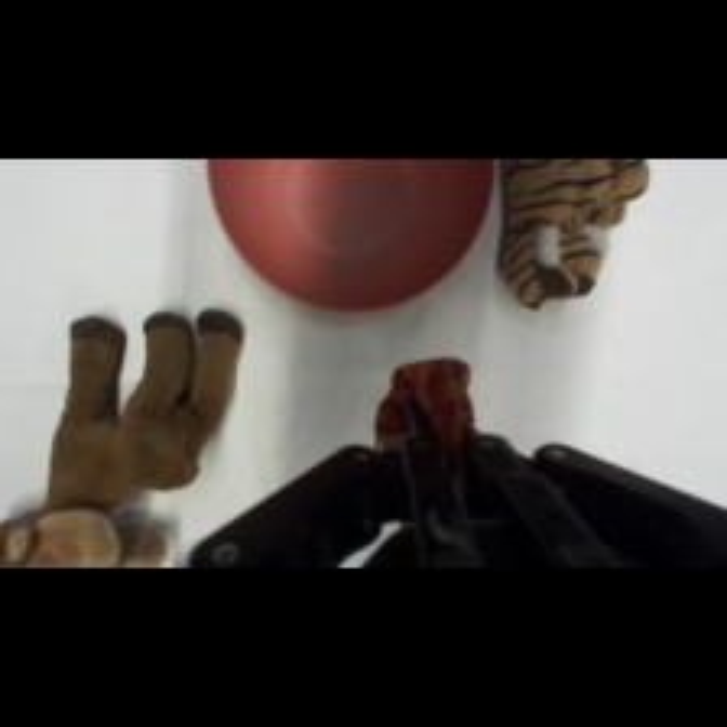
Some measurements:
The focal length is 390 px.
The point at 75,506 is 5.5 cm above the table.
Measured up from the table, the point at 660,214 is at 0.0 cm.
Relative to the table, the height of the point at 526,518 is 24.0 cm.
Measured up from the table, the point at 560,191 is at 5.6 cm.
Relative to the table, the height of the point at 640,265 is 0.0 cm.
